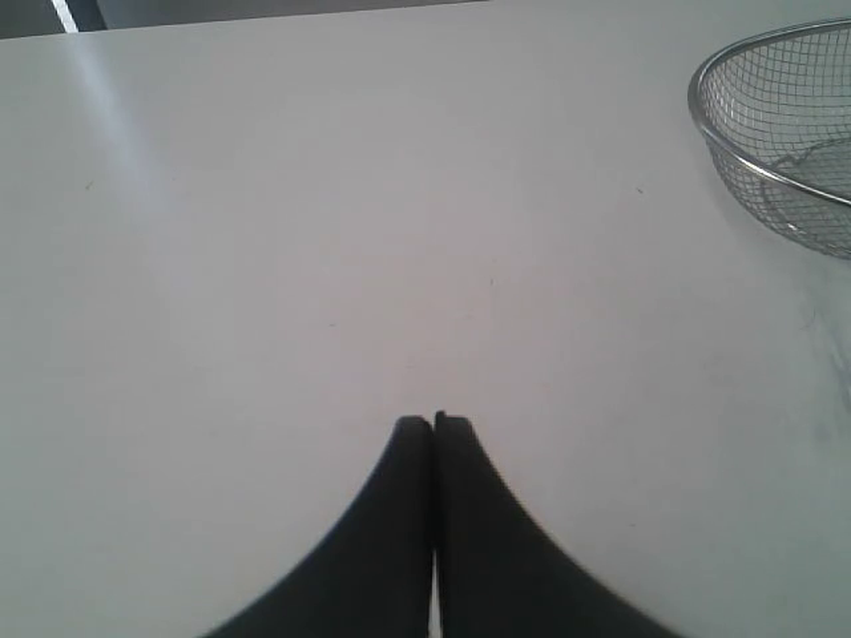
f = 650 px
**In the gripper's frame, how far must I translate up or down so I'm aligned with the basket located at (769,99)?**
Up by 1.4 inches

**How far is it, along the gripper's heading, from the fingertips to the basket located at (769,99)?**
14.1 inches

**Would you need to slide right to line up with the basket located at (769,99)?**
Yep

